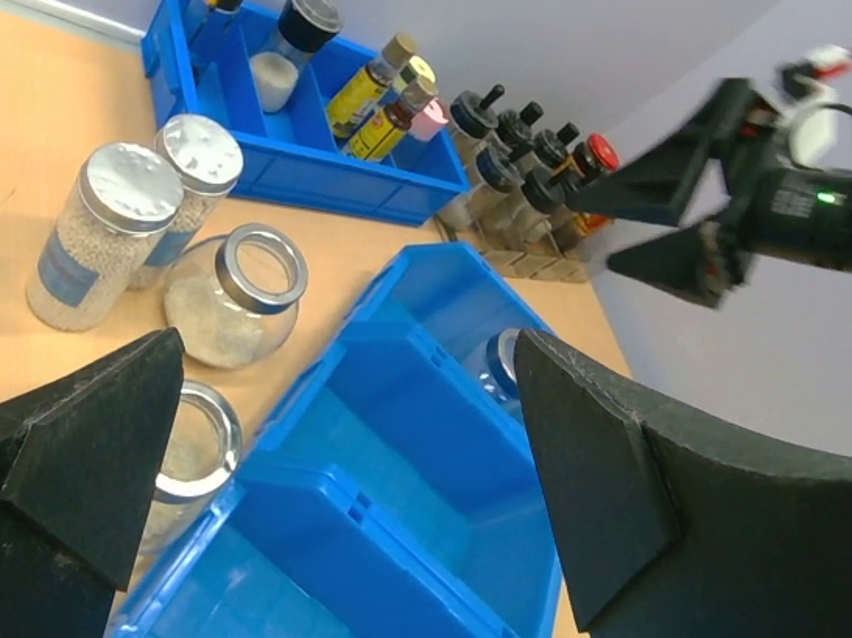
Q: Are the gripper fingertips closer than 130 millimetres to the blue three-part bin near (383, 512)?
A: no
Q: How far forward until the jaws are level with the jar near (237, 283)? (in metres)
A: About 0.176 metres along the axis.
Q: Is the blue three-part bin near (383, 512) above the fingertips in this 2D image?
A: No.
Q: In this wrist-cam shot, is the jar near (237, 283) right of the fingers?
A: no
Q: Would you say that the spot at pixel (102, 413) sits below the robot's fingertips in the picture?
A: Yes.
